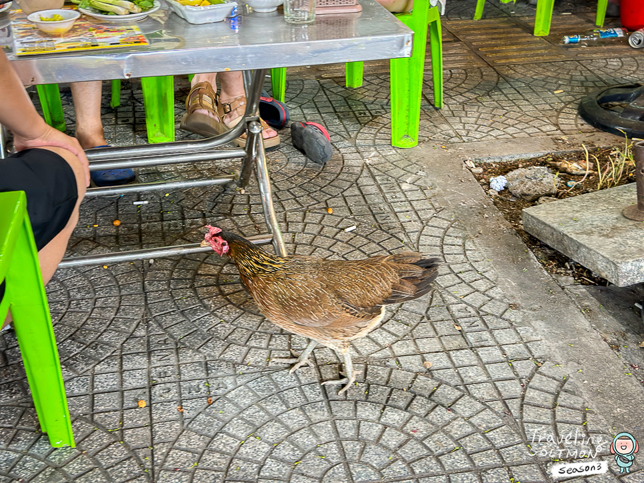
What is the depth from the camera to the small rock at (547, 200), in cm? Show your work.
Edge pixels: (536, 203), (558, 199)
Physical span parallel to the image plane ≈ 15.1 cm
Span in pixels = √((558 - 536)² + (203 - 199)²) = 22 px
Focal length ≈ 590 px
Depth = focal length · physical span / span in pixels = 590 · 15.1 / 22 = 405.0 cm
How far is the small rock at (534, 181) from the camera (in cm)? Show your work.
Edge pixels: (507, 185), (555, 185)
Physical span parallel to the image plane ≈ 34.0 cm
Span in pixels = 555 - 507 = 48 px
Depth = focal length · physical span / span in pixels = 590 · 34.0 / 48 = 417.9 cm
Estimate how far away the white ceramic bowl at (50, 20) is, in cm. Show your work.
Edge pixels: (26, 17), (79, 17)
Physical span parallel to the image plane ≈ 21.9 cm
Span in pixels = 79 - 26 = 53 px
Depth = focal length · physical span / span in pixels = 590 · 21.9 / 53 = 243.8 cm
